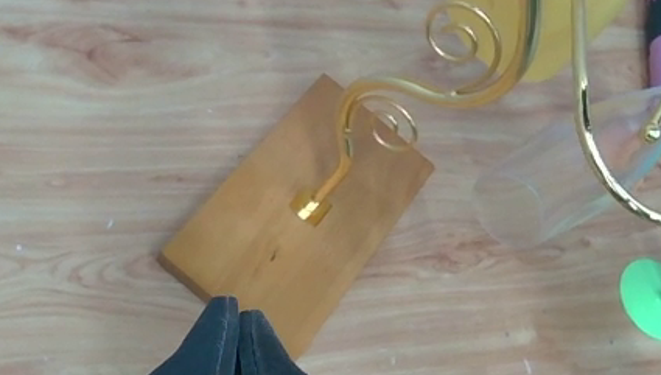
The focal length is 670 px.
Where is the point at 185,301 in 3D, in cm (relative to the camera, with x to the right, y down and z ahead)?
(-10.2, 7.9, 45.8)

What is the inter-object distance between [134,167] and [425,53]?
11.73 inches

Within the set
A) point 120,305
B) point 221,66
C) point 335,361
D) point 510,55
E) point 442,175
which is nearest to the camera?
point 510,55

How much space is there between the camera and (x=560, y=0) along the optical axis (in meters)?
0.303

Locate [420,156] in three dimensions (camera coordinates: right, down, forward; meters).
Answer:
(0.071, -0.024, 0.565)

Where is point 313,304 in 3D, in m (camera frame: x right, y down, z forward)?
(-0.013, 0.083, 0.474)

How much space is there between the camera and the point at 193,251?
0.454 m

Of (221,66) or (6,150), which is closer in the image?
(6,150)

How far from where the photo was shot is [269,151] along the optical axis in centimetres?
51.1

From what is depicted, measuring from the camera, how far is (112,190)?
468 mm

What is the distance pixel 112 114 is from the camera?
0.493 m

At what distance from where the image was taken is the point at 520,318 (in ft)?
1.851

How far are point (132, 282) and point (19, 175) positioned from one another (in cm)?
11.0

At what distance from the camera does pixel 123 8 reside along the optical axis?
53.4 centimetres

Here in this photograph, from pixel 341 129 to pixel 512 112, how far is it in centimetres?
27.2

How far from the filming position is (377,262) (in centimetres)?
53.1

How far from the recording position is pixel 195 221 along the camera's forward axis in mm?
464

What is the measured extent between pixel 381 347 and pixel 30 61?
33.9 centimetres

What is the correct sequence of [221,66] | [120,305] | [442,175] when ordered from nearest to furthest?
[120,305] → [221,66] → [442,175]

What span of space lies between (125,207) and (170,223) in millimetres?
34

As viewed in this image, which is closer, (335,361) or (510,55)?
(510,55)

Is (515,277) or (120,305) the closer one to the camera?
(120,305)

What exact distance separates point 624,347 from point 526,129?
20.9 cm
